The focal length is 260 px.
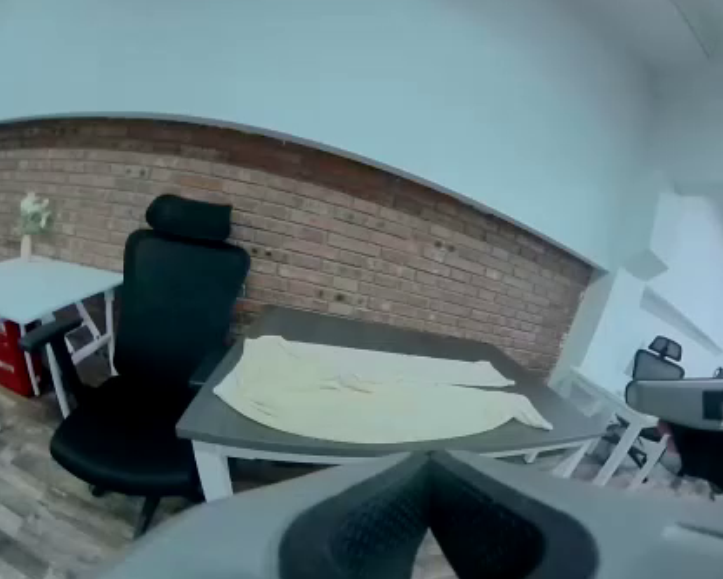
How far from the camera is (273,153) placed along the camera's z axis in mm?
1079

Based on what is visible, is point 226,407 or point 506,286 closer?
point 226,407

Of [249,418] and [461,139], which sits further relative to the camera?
[461,139]

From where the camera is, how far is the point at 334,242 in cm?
117.5

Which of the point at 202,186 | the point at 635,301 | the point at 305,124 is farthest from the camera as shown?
the point at 635,301

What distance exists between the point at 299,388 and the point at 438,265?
89.2 centimetres

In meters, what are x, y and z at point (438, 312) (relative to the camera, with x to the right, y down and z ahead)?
(0.387, 0.111, 1.285)

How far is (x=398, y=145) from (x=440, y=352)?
0.862m

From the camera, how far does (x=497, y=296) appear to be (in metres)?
1.304

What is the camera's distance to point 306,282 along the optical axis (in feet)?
3.918

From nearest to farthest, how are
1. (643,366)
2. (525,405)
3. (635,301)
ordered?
(525,405) → (635,301) → (643,366)

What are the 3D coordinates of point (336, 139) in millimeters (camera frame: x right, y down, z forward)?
(-112, -561, 965)

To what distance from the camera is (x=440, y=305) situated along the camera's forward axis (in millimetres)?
1279

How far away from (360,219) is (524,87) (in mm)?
1025

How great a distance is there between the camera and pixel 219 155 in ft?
3.464

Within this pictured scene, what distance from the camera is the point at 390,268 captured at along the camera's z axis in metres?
1.220

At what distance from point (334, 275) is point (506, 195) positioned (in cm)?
86.4

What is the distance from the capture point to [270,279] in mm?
1176

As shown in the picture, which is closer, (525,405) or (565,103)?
(525,405)

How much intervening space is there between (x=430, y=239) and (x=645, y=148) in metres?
1.765

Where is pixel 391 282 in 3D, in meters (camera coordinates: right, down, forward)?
(0.140, -0.034, 1.234)

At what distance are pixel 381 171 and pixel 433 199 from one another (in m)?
0.267

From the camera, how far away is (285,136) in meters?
0.967
